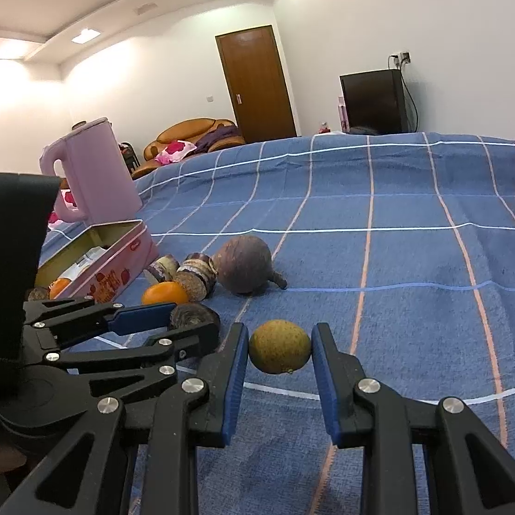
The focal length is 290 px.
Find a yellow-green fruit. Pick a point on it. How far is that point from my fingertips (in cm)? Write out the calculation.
Where the fingertips would meet: pixel (279, 335), depth ≈ 12.9 cm
Yellow-green fruit: pixel (280, 347), depth ≈ 11.0 cm
Forward = object depth − fingertip depth = 11.0 − 12.9 = -1.9 cm
Right of the fingertips ≈ 0.0 cm
Down from the fingertips ≈ 0.0 cm
Distance = √(forward² + right² + down²) = √((-1.9)² + 0.0² + 0.0²) = 1.9 cm
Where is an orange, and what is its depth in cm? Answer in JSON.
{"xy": [167, 290], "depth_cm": 21.4}
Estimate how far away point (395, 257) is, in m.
0.229
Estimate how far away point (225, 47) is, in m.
3.392
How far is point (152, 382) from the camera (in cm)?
9.9
